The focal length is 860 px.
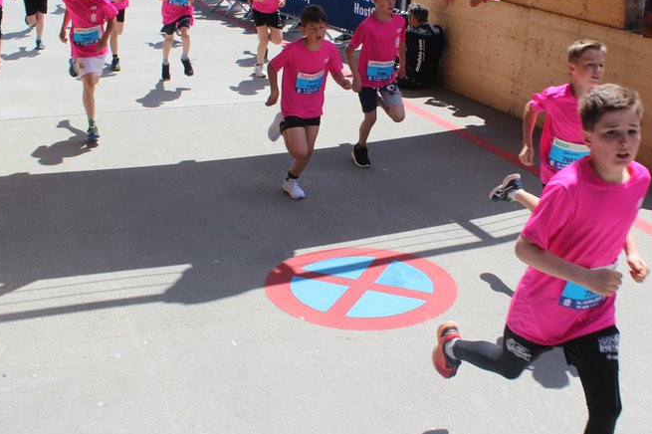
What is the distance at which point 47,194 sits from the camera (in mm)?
7918

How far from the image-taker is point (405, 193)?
26.4 feet

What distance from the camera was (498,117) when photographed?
10585 millimetres

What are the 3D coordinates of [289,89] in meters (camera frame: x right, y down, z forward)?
(-0.33, -1.14, 7.71)

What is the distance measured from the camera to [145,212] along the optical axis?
752cm

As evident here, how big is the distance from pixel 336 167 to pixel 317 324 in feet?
11.0

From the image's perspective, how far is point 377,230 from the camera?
721cm

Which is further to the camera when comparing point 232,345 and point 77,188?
point 77,188

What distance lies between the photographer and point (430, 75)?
11.9m

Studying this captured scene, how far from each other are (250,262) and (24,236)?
1.91 metres

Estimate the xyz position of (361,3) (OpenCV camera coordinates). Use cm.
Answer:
(59, -351, 1403)

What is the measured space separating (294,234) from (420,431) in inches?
113

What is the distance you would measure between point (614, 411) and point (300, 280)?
10.1 feet

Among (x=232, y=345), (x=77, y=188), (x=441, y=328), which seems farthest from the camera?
(x=77, y=188)

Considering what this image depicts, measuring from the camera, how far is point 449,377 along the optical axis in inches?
181

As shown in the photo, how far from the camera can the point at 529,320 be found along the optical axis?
149 inches

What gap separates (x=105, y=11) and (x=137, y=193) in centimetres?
254

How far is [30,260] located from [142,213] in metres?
1.14

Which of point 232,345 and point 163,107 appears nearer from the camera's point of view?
point 232,345

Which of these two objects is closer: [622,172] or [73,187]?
[622,172]

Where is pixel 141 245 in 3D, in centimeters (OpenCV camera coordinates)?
(-143, 22, 686)

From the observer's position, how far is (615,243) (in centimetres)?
361

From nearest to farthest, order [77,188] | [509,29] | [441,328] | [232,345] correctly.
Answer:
[441,328]
[232,345]
[77,188]
[509,29]
